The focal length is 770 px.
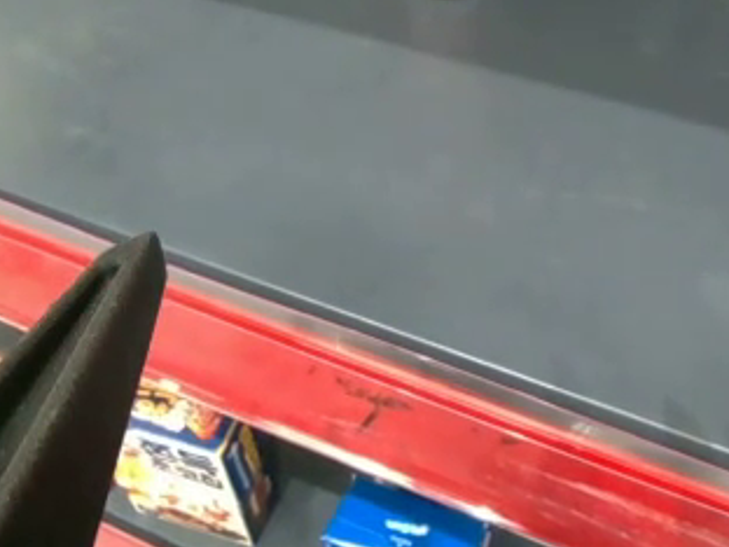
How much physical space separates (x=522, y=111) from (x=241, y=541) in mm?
409

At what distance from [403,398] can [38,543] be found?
167 millimetres

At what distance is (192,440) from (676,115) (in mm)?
349

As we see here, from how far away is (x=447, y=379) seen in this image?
237 millimetres

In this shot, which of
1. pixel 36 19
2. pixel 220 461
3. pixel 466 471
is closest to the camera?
pixel 466 471

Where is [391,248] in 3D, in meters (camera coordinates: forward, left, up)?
(0.269, -0.010, 0.008)

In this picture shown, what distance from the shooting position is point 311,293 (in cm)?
25.8

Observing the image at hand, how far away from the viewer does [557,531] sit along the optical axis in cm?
23.0

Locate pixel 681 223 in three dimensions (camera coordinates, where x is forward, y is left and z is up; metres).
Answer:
(0.275, -0.116, 0.018)

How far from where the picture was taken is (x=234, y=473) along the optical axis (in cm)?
52.0

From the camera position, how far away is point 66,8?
358 mm

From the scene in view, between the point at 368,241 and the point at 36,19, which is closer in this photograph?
the point at 368,241

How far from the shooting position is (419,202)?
283 mm

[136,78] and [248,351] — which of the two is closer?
[248,351]

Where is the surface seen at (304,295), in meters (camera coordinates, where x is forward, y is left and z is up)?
(0.257, 0.019, -0.008)

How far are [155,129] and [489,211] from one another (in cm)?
13.5

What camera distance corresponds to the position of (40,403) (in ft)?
0.296

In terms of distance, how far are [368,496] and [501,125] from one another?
0.882ft

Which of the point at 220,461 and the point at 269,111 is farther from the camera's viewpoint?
the point at 220,461

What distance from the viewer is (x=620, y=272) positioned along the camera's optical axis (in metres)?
0.261

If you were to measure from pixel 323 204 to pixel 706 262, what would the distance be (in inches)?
5.43

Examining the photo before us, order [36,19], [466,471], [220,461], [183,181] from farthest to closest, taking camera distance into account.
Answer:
1. [220,461]
2. [36,19]
3. [183,181]
4. [466,471]

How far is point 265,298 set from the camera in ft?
0.845
